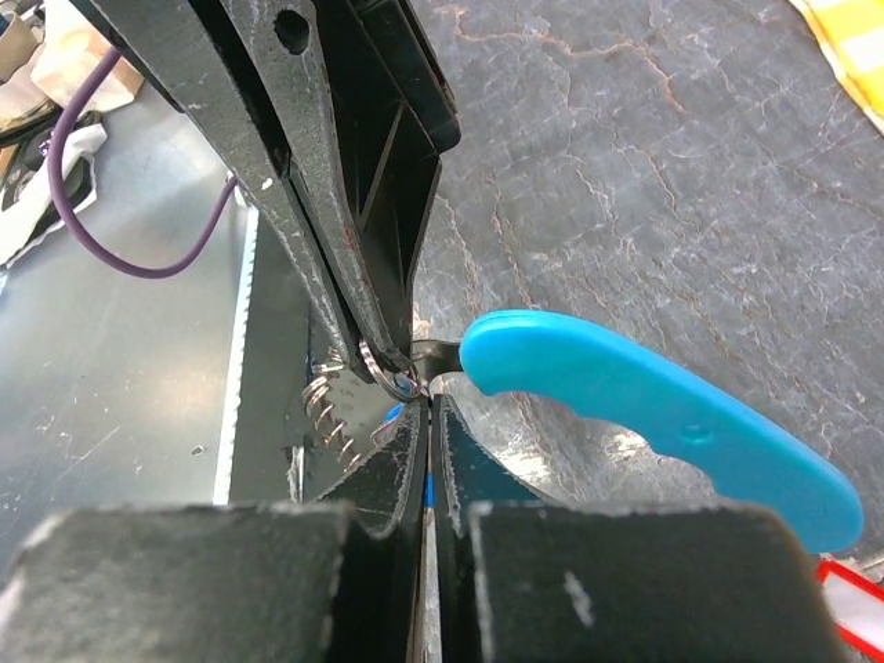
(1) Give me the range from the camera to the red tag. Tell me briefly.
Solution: Close to 186 millimetres.
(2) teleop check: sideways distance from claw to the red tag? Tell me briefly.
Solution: Maybe 145 millimetres to the right.
